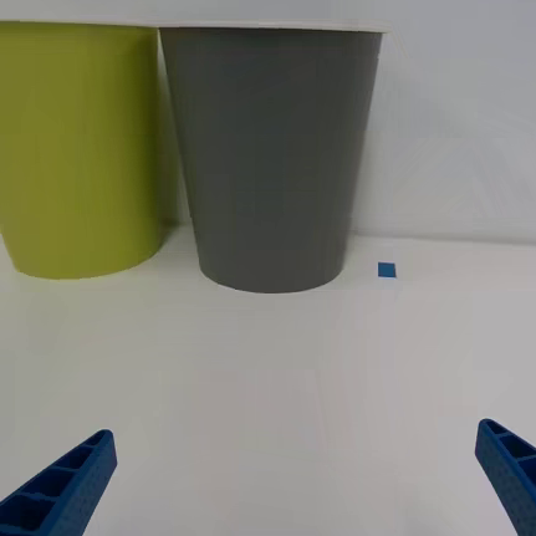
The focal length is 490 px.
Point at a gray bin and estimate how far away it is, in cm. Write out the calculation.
Pixel: (270, 149)
Edges: (267, 291), (271, 29)
Span in pixels = sqrt((271 - 267)^2 + (291 - 29)^2) = 262 px
True span ≈ 22.5 cm
Depth = focal length * true span / span in pixels = 490 * 22.5 / 262 = 42.1 cm
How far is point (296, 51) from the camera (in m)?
0.36
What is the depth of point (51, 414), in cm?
31.4
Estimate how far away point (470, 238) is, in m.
0.61
